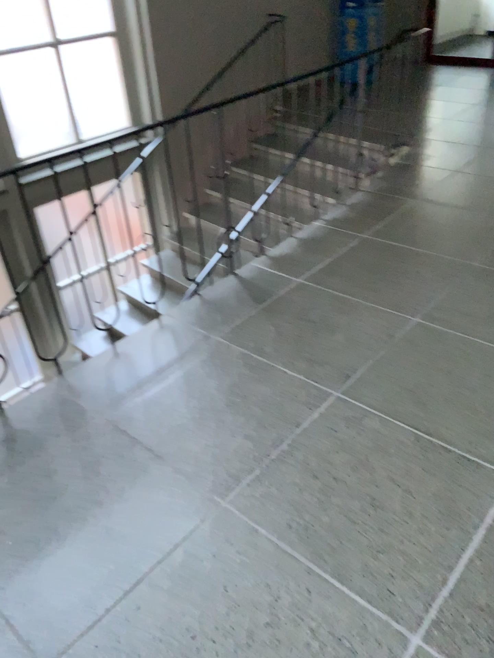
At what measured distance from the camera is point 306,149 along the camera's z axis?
332 cm

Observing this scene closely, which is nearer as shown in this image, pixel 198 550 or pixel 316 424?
pixel 198 550

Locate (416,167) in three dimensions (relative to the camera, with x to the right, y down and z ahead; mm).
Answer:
(1382, -1253, 4438)

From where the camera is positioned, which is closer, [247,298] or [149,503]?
[149,503]

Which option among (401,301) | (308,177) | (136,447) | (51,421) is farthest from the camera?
(308,177)

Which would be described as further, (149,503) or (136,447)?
(136,447)

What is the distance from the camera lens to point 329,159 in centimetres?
359

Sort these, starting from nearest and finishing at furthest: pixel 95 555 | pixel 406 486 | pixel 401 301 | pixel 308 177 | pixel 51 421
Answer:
pixel 95 555 < pixel 406 486 < pixel 51 421 < pixel 401 301 < pixel 308 177

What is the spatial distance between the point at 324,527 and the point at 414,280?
165 centimetres

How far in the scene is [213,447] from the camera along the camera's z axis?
6.70 feet

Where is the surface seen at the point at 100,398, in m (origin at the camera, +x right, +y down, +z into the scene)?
(-0.61, 0.32, 2.32)

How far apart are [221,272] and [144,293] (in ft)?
1.96

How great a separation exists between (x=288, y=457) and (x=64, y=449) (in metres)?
0.85

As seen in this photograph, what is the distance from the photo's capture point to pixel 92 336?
8.67 feet

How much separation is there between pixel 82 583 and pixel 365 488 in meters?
0.93

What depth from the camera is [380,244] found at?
3352 millimetres

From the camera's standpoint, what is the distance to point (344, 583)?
5.12 ft

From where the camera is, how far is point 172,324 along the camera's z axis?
2764mm

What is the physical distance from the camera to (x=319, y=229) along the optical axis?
3572 millimetres

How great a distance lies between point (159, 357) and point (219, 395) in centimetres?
41

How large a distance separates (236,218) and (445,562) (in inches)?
78.5

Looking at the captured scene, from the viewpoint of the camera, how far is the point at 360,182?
4051mm

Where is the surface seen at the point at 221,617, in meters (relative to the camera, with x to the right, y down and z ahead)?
(-0.07, 0.81, 1.51)
